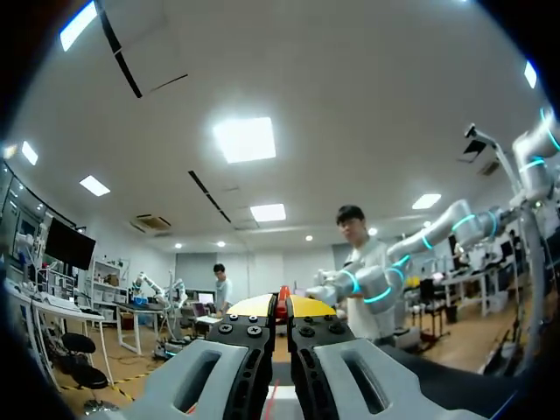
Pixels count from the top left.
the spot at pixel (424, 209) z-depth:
13 feet
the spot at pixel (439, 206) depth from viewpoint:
13 feet
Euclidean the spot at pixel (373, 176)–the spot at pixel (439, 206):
11 feet
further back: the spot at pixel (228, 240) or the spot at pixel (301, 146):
the spot at pixel (228, 240)
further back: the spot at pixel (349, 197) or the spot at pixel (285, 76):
the spot at pixel (349, 197)
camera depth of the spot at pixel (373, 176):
9 feet
